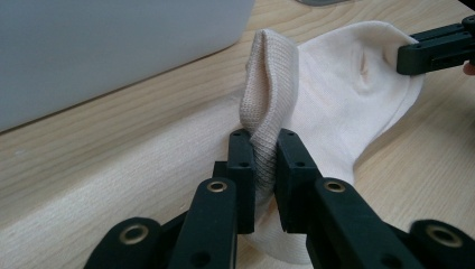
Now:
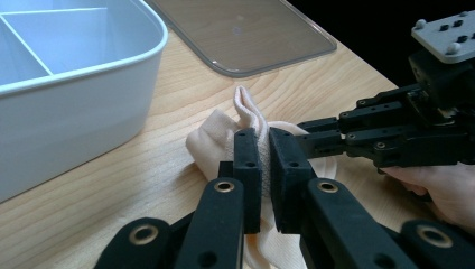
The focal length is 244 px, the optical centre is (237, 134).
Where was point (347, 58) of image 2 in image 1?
out of view
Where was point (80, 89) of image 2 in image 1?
out of view
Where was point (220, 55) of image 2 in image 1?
out of view
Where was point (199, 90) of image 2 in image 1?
[282, 14]
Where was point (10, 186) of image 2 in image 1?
[162, 60]
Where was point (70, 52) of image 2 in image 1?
out of view
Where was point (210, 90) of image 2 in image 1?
[291, 14]
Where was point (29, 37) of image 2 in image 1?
out of view
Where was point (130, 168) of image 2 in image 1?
[234, 66]
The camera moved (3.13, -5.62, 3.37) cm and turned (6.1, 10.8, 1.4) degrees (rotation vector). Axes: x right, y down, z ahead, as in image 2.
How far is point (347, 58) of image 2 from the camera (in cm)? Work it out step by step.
Match in image 1: out of view, so can't triangulate
Estimated depth ~ 44.5 cm
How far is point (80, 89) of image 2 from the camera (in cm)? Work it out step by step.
Match in image 1: out of view, so can't triangulate
Estimated depth ~ 10.2 cm
